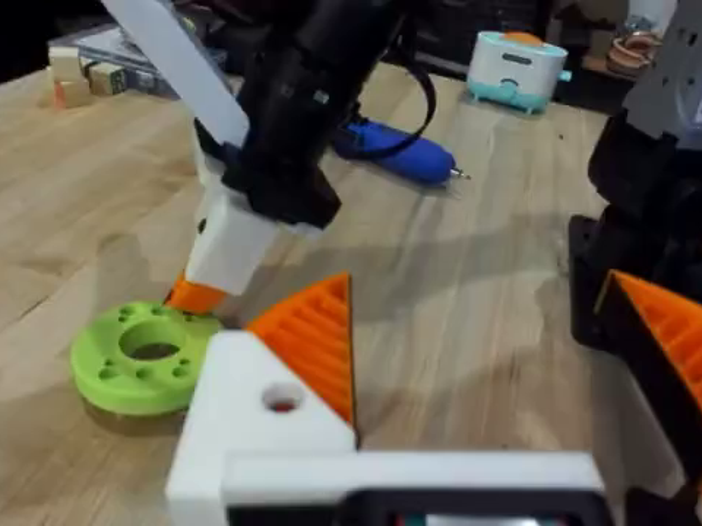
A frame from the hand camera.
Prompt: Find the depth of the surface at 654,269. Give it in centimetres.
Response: Roughly 43.2 centimetres.

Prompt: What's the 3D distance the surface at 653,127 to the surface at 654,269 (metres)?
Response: Roughly 0.116 metres.

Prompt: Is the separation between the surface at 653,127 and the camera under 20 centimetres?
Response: No.

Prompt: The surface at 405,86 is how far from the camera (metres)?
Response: Roughly 0.845 metres.

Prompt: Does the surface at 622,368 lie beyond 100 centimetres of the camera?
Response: No.

